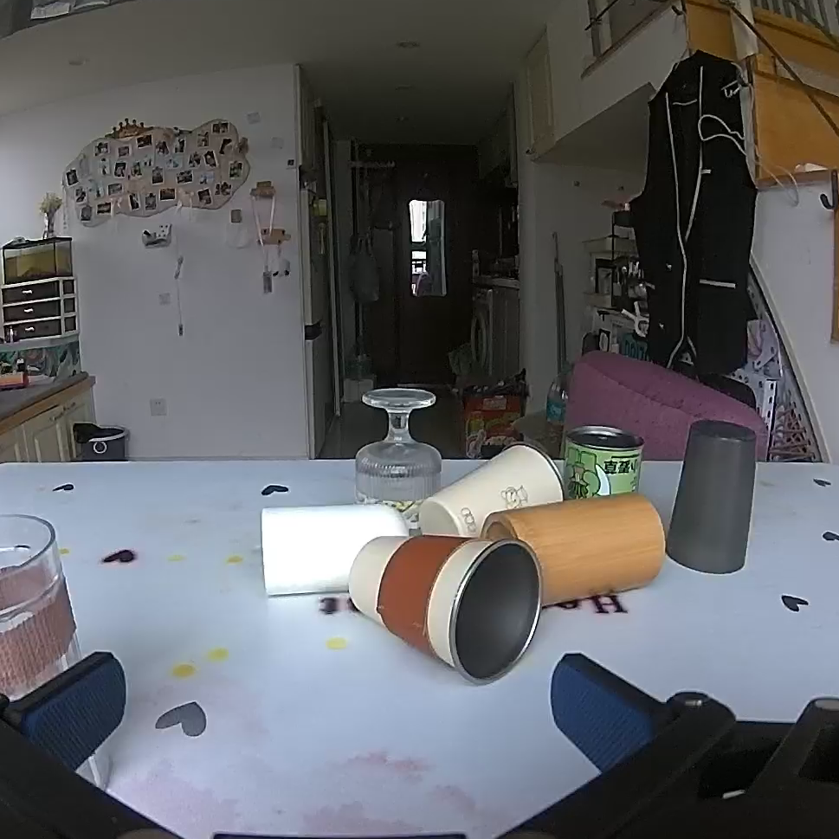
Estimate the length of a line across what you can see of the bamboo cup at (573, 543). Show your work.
Real span ≈ 7.0 cm
Edges: (566, 500), (582, 599)
Apparent span = √((582 − 566)² + (599 − 500)²) = 100 px
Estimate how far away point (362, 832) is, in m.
0.262
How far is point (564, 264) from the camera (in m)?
2.543
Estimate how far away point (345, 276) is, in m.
4.246
